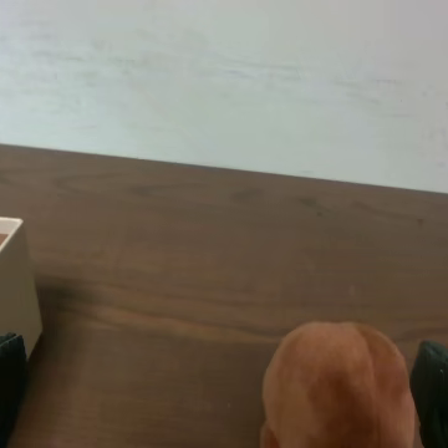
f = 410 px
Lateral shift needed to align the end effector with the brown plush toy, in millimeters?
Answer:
Right 60 mm
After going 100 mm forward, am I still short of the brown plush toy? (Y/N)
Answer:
N
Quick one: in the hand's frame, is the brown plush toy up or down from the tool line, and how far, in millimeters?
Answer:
Down 85 mm
